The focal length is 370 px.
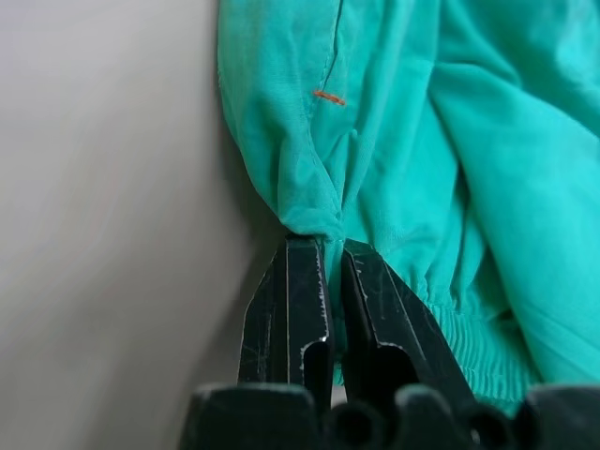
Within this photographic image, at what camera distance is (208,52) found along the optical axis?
3.80 inches

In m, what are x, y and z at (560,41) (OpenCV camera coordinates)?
(0.083, -0.058, 0.117)

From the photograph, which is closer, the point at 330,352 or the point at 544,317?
the point at 330,352

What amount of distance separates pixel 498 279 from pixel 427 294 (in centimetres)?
2.5

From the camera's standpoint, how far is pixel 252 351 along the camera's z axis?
0.062 meters

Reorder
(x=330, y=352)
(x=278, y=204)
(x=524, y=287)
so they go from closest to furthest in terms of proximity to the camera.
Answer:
(x=330, y=352)
(x=278, y=204)
(x=524, y=287)

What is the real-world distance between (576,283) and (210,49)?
0.397 ft

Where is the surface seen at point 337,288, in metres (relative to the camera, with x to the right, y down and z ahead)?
(0.008, 0.014, 0.080)

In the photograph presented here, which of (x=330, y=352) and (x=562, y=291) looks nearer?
(x=330, y=352)

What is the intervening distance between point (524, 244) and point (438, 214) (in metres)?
0.026

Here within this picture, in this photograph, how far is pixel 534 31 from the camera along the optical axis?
11.6cm

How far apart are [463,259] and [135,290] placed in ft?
0.308

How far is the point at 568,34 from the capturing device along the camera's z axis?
118 mm

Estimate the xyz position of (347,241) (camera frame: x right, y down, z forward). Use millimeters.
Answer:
(11, 4, 86)

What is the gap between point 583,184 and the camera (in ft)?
0.387

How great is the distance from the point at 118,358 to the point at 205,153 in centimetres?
5.4

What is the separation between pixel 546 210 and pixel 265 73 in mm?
91

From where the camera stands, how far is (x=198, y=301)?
9.4cm

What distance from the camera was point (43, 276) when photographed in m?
0.078

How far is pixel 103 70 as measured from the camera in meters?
0.084

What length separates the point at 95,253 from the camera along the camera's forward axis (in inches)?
3.26

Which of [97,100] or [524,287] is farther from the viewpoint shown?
[524,287]

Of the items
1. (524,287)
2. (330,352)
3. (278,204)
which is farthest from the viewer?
(524,287)
